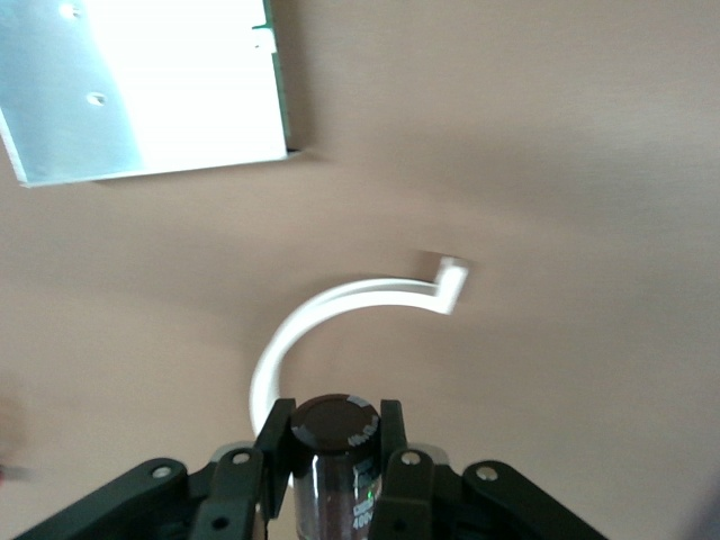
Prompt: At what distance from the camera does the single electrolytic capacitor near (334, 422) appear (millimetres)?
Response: 139 millimetres

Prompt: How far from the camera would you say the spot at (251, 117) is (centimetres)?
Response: 18.6 centimetres

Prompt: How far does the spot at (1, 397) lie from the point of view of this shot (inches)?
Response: 11.9 inches

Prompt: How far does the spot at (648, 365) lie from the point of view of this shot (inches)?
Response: 10.0 inches

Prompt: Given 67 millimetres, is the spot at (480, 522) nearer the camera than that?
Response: no

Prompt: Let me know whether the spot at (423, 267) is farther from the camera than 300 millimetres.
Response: no

